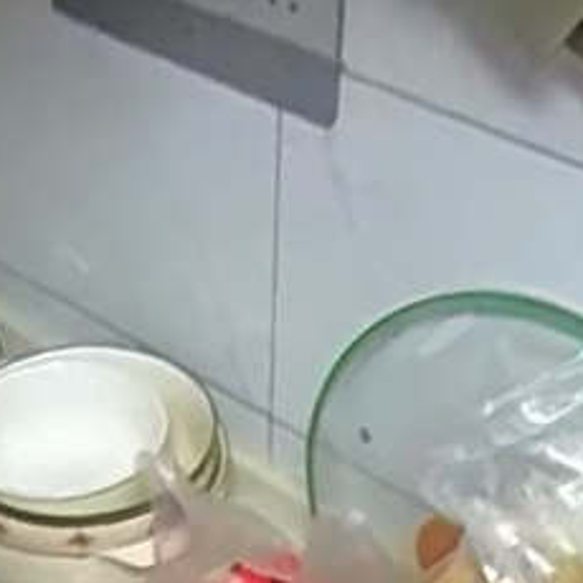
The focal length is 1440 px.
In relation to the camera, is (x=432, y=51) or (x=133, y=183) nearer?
(x=432, y=51)

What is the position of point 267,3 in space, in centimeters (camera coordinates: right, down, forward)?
(-1.5, -17.7, 91.3)

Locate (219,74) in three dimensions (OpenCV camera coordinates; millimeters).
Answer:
(-49, -146, 994)

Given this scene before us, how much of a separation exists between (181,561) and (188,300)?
0.275 m

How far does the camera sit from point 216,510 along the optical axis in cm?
100.7

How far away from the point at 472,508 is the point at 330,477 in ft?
1.194

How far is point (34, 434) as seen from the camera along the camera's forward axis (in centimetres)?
114.3

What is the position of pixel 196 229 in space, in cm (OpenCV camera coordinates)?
(-7.6, -4.9, 116.2)

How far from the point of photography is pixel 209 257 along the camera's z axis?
1170mm

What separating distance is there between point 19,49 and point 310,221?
271 millimetres

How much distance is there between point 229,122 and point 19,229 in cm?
33.3

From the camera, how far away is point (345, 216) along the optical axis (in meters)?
1.014

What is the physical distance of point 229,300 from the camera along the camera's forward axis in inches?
46.41

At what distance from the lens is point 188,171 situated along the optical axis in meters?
1.115

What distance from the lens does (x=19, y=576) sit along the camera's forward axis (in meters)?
1.019

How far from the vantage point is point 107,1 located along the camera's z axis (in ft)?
3.345

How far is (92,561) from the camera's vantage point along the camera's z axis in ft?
3.299

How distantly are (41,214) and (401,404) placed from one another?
0.439 meters

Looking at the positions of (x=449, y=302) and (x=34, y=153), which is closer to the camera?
(x=449, y=302)

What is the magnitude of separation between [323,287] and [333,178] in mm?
106
